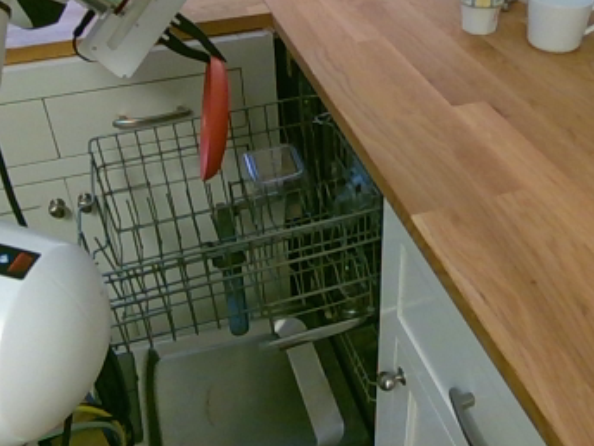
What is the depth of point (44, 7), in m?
0.770
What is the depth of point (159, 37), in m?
0.965
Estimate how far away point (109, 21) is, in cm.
92.9
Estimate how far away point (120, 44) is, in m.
0.944
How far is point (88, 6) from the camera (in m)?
0.907
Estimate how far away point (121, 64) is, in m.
0.955
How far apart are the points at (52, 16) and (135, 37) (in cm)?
16.6
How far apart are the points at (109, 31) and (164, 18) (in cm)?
7.7
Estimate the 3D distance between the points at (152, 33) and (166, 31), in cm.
2.1
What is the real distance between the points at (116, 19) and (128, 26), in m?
0.019
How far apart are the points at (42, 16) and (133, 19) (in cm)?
17.6
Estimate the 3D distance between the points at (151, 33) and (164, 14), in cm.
3.3
